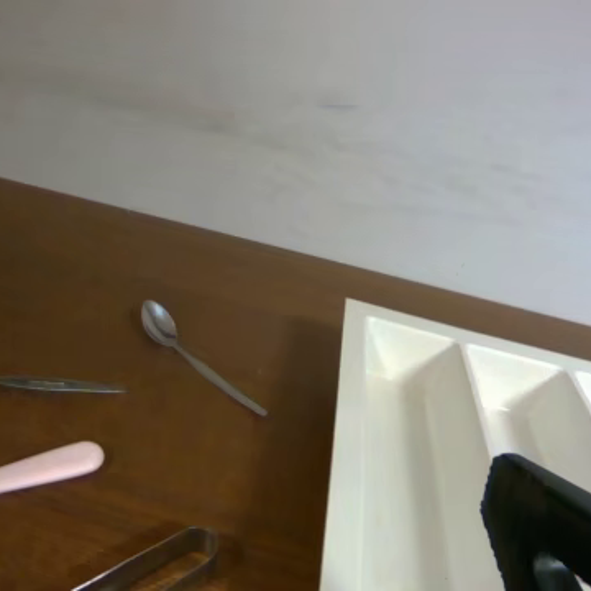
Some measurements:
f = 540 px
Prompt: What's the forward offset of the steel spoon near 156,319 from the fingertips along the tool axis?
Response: 12.5 inches

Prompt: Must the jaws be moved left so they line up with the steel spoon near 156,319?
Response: Yes

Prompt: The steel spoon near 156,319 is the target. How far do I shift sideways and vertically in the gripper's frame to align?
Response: Left 2.6 inches / down 5.5 inches

